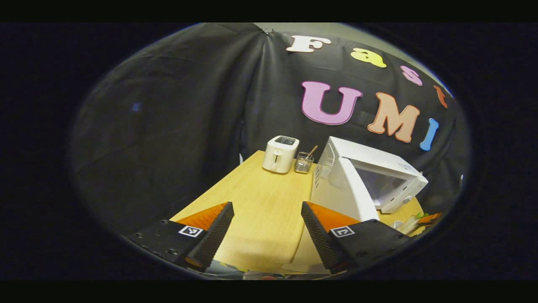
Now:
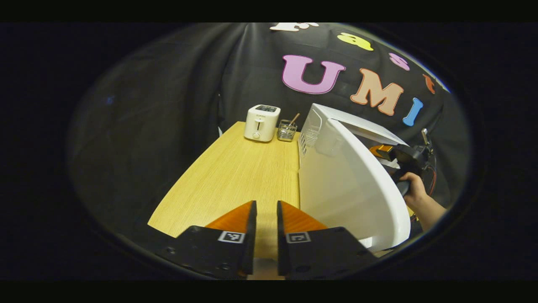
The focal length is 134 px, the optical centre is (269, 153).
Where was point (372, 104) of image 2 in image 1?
[389, 132]
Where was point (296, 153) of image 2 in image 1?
[310, 185]
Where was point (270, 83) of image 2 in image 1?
[290, 111]
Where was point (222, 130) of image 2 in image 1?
[243, 158]
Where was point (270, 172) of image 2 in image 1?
[282, 202]
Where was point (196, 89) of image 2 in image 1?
[220, 117]
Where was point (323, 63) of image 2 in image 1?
[340, 89]
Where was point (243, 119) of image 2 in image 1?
[264, 149]
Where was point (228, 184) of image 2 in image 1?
[240, 210]
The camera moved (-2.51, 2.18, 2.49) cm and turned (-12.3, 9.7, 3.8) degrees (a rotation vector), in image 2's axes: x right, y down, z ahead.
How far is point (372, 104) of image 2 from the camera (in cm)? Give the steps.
Same point in image 1: (389, 132)
Lens distortion: too large to triangulate
Estimated depth: about 55.0 cm
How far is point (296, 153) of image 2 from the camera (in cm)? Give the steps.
Same point in image 1: (310, 185)
Lens distortion: too large to triangulate
Estimated depth: about 55.7 cm
